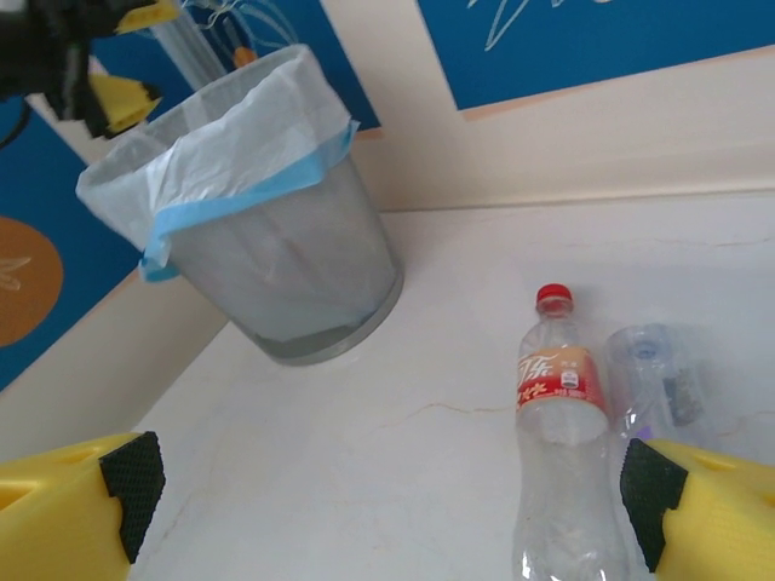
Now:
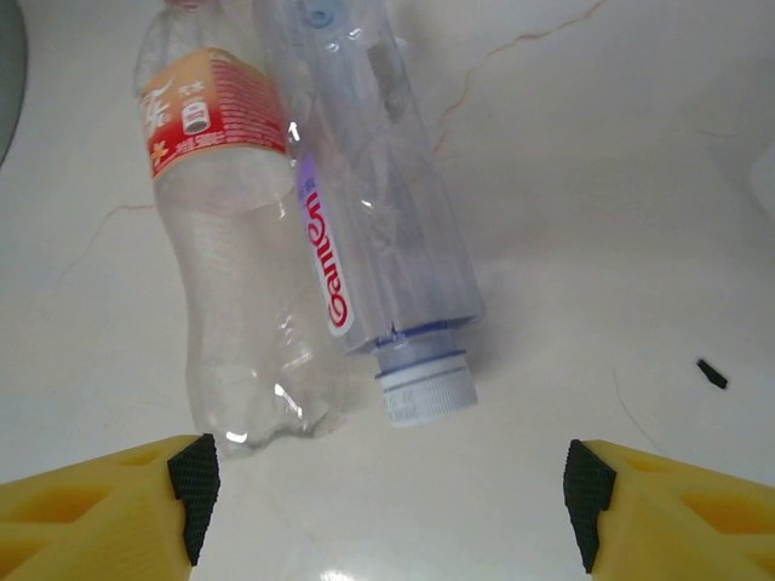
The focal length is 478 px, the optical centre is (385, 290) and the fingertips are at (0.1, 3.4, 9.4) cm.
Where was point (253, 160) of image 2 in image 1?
[594, 414]
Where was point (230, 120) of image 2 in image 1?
[589, 388]
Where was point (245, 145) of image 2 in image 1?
[594, 405]
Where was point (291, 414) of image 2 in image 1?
out of view
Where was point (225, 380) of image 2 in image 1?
[551, 540]
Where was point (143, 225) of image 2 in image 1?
[458, 422]
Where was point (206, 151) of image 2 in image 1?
[572, 399]
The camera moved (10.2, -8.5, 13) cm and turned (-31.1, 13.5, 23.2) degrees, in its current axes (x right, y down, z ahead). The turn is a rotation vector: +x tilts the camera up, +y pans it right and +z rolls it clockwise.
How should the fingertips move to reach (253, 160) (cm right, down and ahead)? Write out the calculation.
In image 1: (594, 414)
Lens distortion: small
Without the rotation = (594, 414) rotated by (31.1, -13.5, -23.2) degrees = (455, 85)
Shift in x = 455 − 253 = 202 px
Pixels from centre = 455 − 385 = 70 px
Depth = (focal length × move right − pixels from centre × move ahead) / shift = (478 × 10.2 − 70 × 13) / 202 = (4875.6 − 910) / 202 = 3965.6 / 202 = 19.6 cm
Right of the camera = (x − centre x) × depth / focal length = (253 − 385) × 19.6 / 478 = -5.4 cm
Down from the camera = (y − centre y) × depth / focal length = (160 − 290) × 19.6 / 478 = -5.3 cm
Offset = (right, down, depth) − fingertips = (-5.4, -5.3, 19.6) − (0.1, 3.4, 9.4) = (-5.5, -8.7, 10.2) cm
If I closed now, would that point be between the fingertips? no
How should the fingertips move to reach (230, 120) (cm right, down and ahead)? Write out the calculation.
In image 1: (589, 388)
Lens distortion: small
Without the rotation = (589, 388) rotated by (31.1, -13.5, -23.2) degrees = (445, 60)
Shift in x = 445 − 230 = 215 px
Pixels from centre = 445 − 385 = 60 px
Depth = (focal length × move right − pixels from centre × move ahead) / shift = (478 × 10.2 − 60 × 13) / 215 = (4875.6 − 780) / 215 = 4095.6 / 215 = 19.0 cm
Right of the camera = (x − centre x) × depth / focal length = (230 − 385) × 19.0 / 478 = -6.2 cm
Down from the camera = (y − centre y) × depth / focal length = (120 − 290) × 19.0 / 478 = -6.8 cm
Offset = (right, down, depth) − fingertips = (-6.2, -6.8, 19.0) − (0.1, 3.4, 9.4) = (-6.3, -10.2, 9.6) cm
If I closed now, would that point be between the fingertips? no
